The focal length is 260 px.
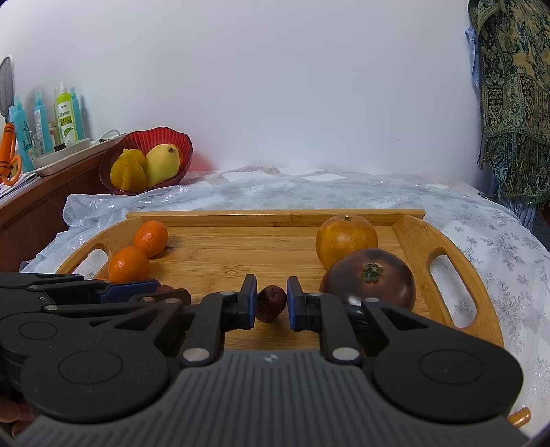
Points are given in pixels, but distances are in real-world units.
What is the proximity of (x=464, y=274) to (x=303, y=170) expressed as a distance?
0.467 meters

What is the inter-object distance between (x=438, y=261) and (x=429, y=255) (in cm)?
1.7

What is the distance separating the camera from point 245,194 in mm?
421

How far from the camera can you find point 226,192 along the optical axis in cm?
42.6

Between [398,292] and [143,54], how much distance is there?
0.744 m

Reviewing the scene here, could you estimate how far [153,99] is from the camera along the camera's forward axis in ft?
1.887

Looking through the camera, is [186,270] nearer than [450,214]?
Yes

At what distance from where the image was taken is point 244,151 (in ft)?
2.009

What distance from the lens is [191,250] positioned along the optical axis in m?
0.261

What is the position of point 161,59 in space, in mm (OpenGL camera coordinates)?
(-287, 414, -520)

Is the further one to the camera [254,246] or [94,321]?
[254,246]

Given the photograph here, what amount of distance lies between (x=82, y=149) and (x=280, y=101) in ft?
1.557

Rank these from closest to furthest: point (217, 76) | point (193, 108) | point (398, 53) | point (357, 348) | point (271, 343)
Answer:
1. point (357, 348)
2. point (271, 343)
3. point (398, 53)
4. point (217, 76)
5. point (193, 108)

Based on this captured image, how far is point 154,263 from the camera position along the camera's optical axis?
245 millimetres

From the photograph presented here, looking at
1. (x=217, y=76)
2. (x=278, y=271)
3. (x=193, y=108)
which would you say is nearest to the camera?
(x=278, y=271)

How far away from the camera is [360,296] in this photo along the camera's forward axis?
140 millimetres

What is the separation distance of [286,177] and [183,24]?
0.473 meters

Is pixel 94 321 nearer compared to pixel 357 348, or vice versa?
pixel 357 348

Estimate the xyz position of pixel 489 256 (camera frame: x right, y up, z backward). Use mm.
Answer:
(250, -42, -215)

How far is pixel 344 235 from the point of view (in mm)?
193

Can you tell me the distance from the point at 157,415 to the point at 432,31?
705mm

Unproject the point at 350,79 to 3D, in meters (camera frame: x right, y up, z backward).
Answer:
(0.172, 0.312, -0.488)

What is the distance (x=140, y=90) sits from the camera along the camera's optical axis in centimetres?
56.5
